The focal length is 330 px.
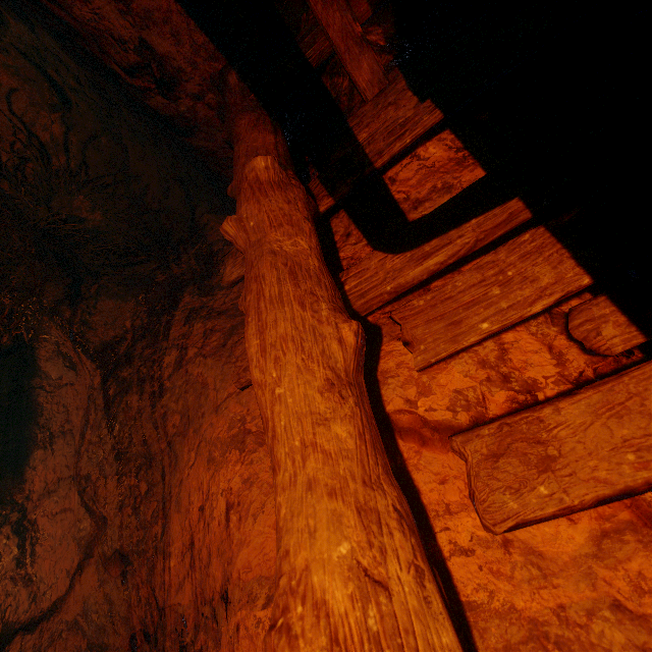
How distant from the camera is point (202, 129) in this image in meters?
2.77

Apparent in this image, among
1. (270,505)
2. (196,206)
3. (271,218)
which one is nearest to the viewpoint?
(271,218)

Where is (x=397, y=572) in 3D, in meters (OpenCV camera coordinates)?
(0.15, 0.53, 0.70)

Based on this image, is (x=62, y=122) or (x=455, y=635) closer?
(x=455, y=635)

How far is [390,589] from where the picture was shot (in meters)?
0.67

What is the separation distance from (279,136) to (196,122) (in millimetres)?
1297

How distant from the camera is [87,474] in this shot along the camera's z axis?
270cm

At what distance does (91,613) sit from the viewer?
2242mm

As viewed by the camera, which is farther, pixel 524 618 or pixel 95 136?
pixel 95 136

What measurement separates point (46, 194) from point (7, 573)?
3.24 meters

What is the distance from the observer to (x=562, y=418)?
32.9 inches

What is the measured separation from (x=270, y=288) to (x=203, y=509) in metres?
1.34

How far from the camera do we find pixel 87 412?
9.54 feet

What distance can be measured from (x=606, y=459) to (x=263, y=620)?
1.28 m

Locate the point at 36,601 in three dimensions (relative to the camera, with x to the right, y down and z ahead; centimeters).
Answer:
(-236, 224, 265)

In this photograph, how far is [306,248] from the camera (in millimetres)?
1288

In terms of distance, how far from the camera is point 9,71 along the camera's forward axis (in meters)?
2.25

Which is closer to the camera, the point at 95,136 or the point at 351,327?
the point at 351,327

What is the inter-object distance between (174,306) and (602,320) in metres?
2.89

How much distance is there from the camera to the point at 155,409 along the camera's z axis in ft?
7.79

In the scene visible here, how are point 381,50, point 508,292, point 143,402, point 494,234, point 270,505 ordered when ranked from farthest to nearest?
point 143,402
point 381,50
point 270,505
point 494,234
point 508,292

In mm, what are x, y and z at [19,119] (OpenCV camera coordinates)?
(-2212, -1491, 2355)

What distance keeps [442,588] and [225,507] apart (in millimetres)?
1135
